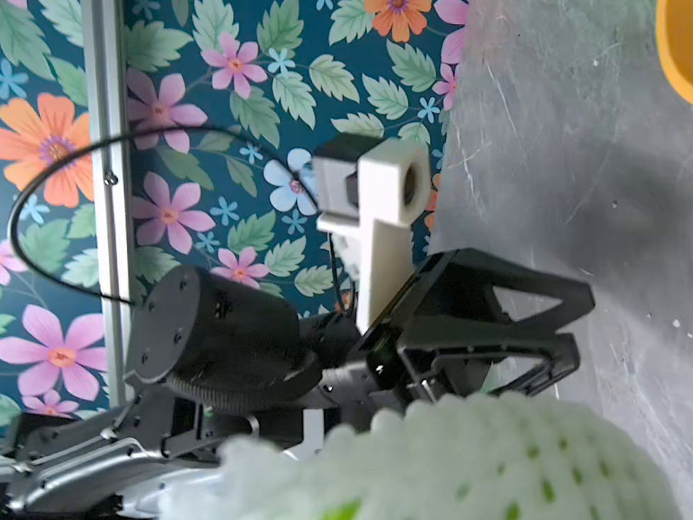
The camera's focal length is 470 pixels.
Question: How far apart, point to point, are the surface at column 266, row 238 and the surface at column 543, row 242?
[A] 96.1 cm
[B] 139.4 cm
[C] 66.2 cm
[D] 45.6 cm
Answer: [D] 45.6 cm

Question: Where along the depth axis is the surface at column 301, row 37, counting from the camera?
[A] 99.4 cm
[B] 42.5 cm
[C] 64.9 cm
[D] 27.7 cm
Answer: [C] 64.9 cm

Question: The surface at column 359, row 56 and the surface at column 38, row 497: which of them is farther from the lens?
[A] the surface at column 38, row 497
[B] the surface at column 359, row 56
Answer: [B] the surface at column 359, row 56

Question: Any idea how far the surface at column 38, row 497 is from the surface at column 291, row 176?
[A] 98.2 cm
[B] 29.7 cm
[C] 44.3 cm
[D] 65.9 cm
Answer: [C] 44.3 cm

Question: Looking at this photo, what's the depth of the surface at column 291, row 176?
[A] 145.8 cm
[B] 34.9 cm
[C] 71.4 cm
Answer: [C] 71.4 cm

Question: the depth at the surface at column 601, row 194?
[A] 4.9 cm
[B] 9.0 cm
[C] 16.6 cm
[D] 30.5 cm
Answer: [D] 30.5 cm

